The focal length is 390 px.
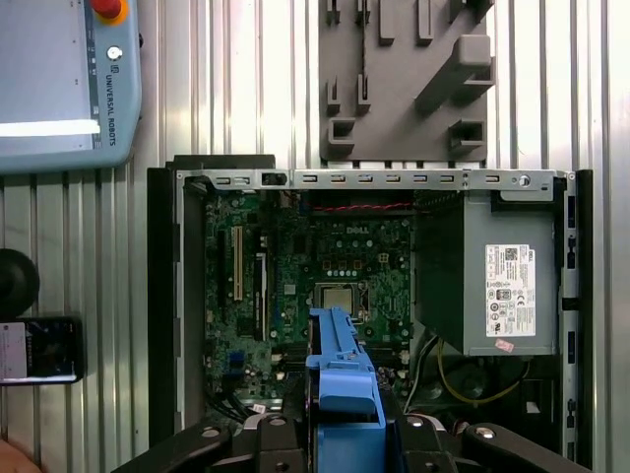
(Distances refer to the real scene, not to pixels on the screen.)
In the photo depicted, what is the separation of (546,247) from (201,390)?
36.7cm

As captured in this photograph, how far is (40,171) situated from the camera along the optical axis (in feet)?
1.471

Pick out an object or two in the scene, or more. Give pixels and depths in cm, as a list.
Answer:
- grey power supply (503,286): 32.6 cm
- teach pendant (59,79): 44.1 cm
- phone (39,350): 46.0 cm
- caddy (346,371): 12.7 cm

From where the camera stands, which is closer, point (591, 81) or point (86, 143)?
point (86, 143)

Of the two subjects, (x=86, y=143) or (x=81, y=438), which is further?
(x=81, y=438)

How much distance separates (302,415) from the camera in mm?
117

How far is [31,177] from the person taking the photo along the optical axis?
0.472 m

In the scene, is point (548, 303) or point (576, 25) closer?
point (548, 303)

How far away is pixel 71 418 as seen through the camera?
474mm

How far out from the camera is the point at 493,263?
0.326m

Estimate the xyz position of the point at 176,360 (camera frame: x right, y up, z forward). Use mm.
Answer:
(-111, -95, 309)

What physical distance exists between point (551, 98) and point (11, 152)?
25.70 inches

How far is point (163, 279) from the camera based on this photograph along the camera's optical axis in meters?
0.307

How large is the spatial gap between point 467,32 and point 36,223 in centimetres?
57.9

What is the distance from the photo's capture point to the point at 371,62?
1.553 feet

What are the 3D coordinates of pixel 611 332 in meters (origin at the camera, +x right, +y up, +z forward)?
(0.375, -0.116, 0.487)

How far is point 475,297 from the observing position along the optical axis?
32.6 cm

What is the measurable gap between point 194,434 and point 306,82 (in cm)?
45.0
